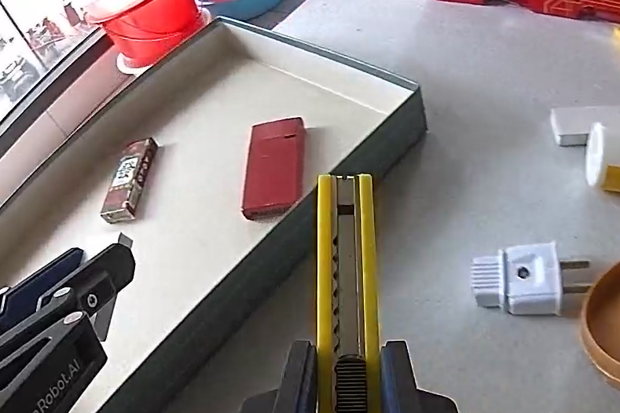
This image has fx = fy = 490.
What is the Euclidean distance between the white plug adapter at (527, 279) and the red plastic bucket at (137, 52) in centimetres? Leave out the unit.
138.3
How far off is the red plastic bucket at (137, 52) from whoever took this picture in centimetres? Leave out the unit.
126.0
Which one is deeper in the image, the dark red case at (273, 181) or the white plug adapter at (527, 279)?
dark red case
